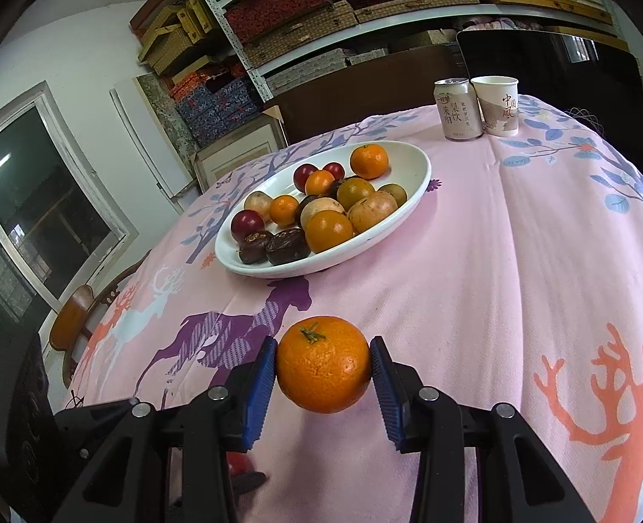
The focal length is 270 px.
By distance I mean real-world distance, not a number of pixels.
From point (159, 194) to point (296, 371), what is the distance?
5.113 ft

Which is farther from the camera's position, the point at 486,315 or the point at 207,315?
the point at 207,315

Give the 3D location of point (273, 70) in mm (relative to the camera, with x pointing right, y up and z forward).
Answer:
(-237, 942, 1055)

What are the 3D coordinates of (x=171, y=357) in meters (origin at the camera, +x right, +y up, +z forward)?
(-0.159, -0.099, 0.236)

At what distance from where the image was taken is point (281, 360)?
106mm

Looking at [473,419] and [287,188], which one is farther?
[287,188]

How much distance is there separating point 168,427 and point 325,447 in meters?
0.095

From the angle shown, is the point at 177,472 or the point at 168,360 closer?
the point at 177,472

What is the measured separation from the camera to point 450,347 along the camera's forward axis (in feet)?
0.446

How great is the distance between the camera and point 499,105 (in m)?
0.255

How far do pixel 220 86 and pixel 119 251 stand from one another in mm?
1104

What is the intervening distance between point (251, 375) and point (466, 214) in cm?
21.3

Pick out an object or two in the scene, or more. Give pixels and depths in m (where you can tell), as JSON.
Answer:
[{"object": "white oval dish", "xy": [410, 188]}, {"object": "drink can", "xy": [458, 108], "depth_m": 0.290}, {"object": "paper cup", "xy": [498, 106], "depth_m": 0.256}]

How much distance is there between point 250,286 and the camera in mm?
263

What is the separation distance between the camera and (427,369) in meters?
0.133

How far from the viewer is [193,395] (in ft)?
0.612

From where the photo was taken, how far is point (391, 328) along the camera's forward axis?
0.541 feet

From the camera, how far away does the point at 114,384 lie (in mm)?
234
